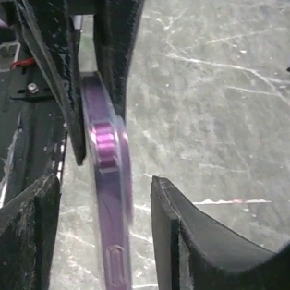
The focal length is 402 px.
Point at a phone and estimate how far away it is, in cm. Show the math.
Location: (112, 220)
Edges: (97, 218), (131, 214)
Apparent size = √((131 − 97)² + (218 − 214)²) = 34 px
Real size ≈ 1.2 cm
Distance from the camera = focal length × real size ÷ apparent size = 402 × 1.2 ÷ 34 = 14.2 cm
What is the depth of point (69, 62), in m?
0.158
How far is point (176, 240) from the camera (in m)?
0.086
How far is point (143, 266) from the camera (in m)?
0.384
